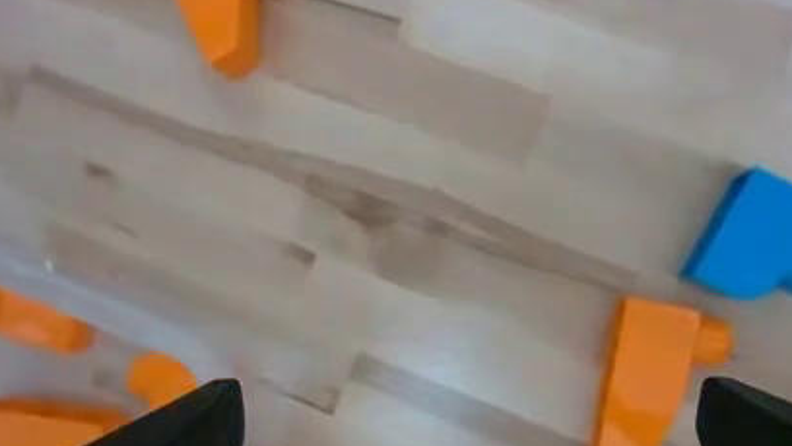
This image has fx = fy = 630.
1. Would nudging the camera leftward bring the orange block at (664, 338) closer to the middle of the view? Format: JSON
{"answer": "no"}
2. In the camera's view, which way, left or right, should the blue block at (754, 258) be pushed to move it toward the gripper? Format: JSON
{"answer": "left"}
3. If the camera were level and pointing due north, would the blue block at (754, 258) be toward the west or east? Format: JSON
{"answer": "east"}
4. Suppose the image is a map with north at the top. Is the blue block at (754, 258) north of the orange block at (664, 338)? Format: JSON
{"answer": "yes"}
